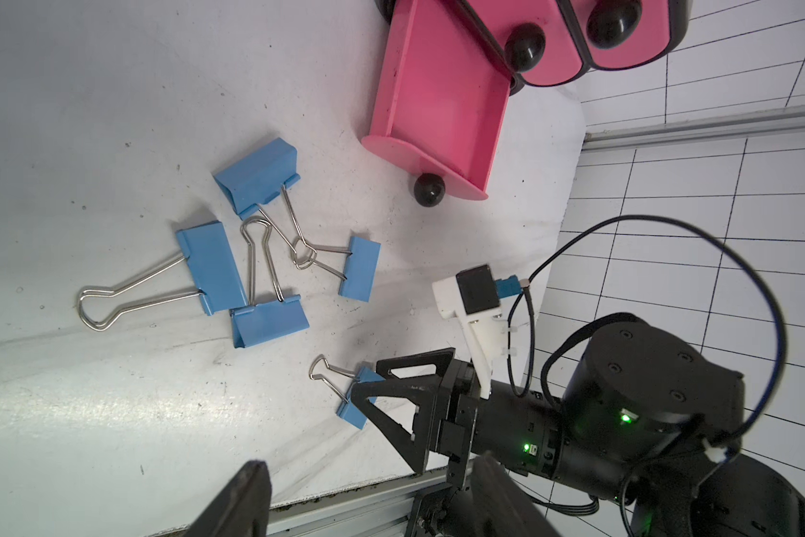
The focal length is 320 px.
> length the boxy blue clip located at 251,182 please
Round it.
In real life, the boxy blue clip located at 251,182 is about 5 centimeters long.
